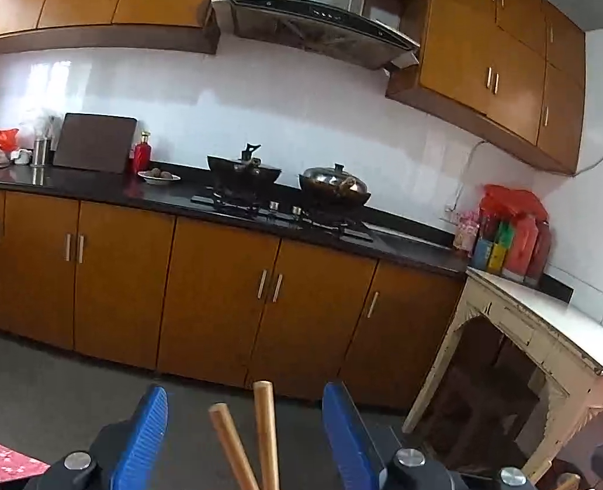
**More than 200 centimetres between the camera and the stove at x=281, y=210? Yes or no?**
no

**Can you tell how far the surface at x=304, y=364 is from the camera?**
140.4 centimetres

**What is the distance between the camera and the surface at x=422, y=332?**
143.4 centimetres

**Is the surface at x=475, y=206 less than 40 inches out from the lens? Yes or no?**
no

